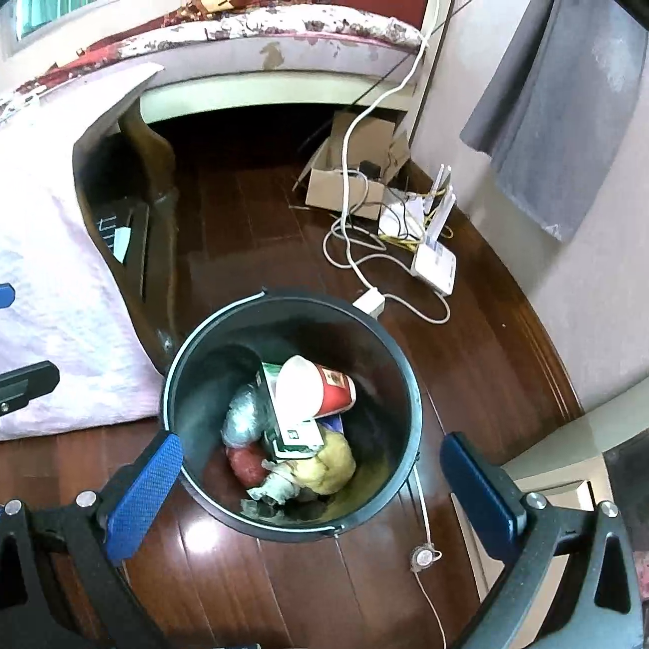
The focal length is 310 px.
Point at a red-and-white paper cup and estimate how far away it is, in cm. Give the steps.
Location: (308, 391)
Endpoints: (276, 380), (349, 409)
Span in the image = sqrt((349 - 276)^2 + (409 - 380)^2) = 79 px
Actual span: about 9.5 cm
Depth = focal length * actual span / span in the image = 310 * 9.5 / 79 = 37.3 cm
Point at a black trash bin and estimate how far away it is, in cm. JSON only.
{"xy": [270, 327], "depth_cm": 35.7}
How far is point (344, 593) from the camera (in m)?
0.36
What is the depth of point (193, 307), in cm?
59.1
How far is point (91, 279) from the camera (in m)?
0.22
